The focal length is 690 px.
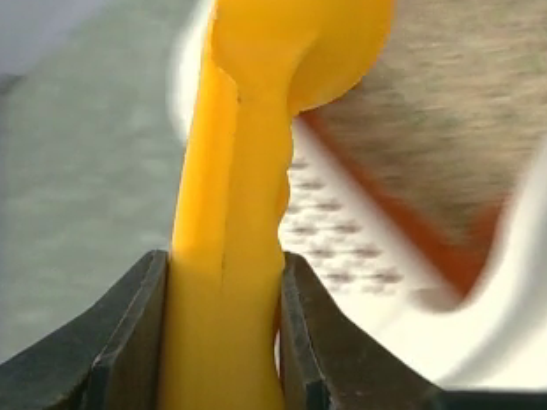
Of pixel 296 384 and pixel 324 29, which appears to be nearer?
pixel 296 384

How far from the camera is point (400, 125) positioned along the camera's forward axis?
0.41 meters

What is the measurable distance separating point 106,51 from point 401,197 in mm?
423

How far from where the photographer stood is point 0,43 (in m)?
0.82

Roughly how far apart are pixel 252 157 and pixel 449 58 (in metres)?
0.28

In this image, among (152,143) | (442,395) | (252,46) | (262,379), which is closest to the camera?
(442,395)

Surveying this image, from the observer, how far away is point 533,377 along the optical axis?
24.5cm

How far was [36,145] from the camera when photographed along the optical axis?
80.4 centimetres

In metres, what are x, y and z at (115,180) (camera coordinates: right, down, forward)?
(-0.155, -0.024, 0.669)

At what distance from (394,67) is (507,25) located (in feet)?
0.24

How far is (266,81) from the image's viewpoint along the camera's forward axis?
15.2cm

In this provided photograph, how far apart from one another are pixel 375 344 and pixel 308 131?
272 millimetres

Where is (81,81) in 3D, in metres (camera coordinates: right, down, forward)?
(-0.210, -0.135, 0.747)

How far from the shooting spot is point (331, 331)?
0.329 feet

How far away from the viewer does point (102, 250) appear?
0.67 metres

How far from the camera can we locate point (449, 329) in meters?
0.25

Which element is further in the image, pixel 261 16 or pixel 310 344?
pixel 261 16

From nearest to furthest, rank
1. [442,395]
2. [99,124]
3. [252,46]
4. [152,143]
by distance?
[442,395] → [252,46] → [152,143] → [99,124]

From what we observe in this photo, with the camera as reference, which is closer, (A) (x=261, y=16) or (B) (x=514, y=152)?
(A) (x=261, y=16)

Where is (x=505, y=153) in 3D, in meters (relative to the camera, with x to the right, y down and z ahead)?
(0.123, -0.027, 0.371)

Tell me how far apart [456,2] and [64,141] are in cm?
49.8

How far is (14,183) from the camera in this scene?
0.83m

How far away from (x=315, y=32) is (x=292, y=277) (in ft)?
0.21
